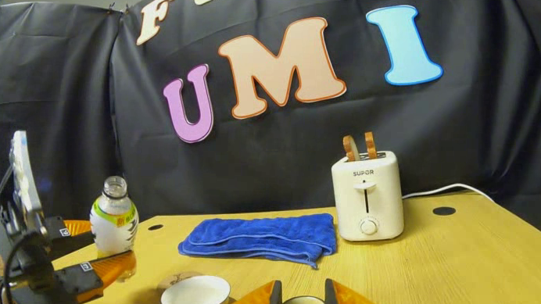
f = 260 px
**I need to know: is the open teacup @ <196, 295> nearer the camera than the folded blue towel @ <260, 239> is?**
yes

**The white toaster @ <367, 205> is how far from the camera, in m? A rough figure will do.**
As far as I can tell, the white toaster @ <367, 205> is 0.41 m from the camera.

**How far does the camera sit from the spot at <212, 254>, in m? A rough figure will do.**
In this image, the depth of the spot at <212, 254> is roughly 0.49 m.

**What's the range from the camera to the spot at <286, 135>, in m? A rough figure will do.**
Seen from the camera, the spot at <286, 135> lies at a depth of 0.82 m.

**what is distance of the spot at <335, 48> to the camera
Give it in m. A rough figure will do.**
The spot at <335, 48> sits 0.72 m from the camera.

**Estimate the camera's range to the spot at <115, 84>. Give it in m. A rough figure will do.**
Relative to the camera, the spot at <115, 84> sits at a depth of 1.21 m.

**Is the gap between the camera and the spot at <208, 284> smaller than 0.57 m?**
yes

**Please report the distance between the lens and the spot at <170, 212>. Give it in m. A rough figure will do.**
From where the picture was taken, the spot at <170, 212> is about 1.11 m away.

